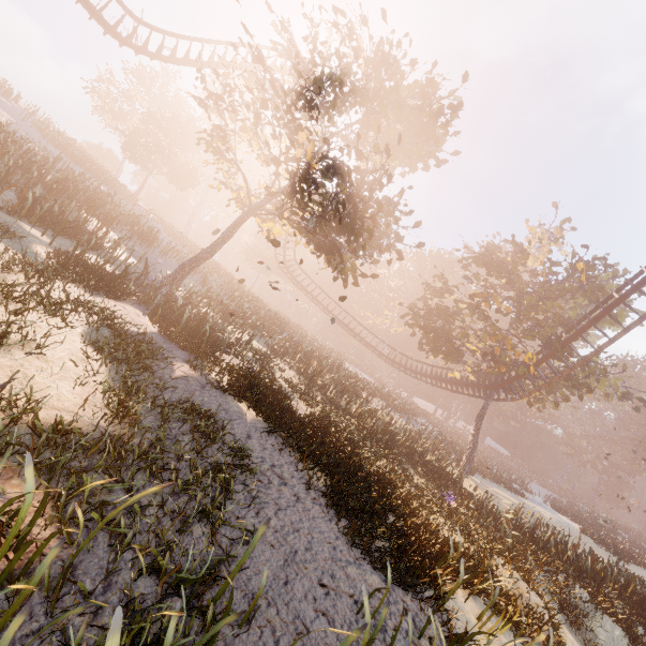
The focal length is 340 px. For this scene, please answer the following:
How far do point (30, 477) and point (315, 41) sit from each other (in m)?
18.6

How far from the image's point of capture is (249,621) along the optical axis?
11.8ft

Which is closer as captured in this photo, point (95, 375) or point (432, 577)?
point (95, 375)

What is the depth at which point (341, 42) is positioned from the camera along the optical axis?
12535 mm

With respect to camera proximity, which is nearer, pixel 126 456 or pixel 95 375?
pixel 126 456

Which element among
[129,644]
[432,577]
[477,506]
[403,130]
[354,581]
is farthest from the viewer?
[477,506]

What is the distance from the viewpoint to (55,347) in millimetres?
6065

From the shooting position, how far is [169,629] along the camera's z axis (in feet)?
7.99

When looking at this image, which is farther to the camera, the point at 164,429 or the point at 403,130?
the point at 403,130

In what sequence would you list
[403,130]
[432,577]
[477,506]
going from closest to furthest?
[432,577] → [403,130] → [477,506]

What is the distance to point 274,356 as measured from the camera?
20197 millimetres

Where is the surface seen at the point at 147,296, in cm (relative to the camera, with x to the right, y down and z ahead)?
(-598, -92, 1183)

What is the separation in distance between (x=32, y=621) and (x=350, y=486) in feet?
23.5

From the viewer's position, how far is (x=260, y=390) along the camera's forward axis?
11.0 meters

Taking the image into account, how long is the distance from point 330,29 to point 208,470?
16.5 m

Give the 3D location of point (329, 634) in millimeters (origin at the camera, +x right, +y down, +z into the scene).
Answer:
(83, 3650, 4079)

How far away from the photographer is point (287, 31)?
13668 millimetres

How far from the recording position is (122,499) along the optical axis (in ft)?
13.4

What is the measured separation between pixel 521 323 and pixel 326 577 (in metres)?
23.7

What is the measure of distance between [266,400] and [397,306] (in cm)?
4832

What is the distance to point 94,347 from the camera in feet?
23.3

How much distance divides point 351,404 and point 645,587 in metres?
19.3

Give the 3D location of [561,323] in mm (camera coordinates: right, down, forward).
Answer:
(16228, -2, 22886)
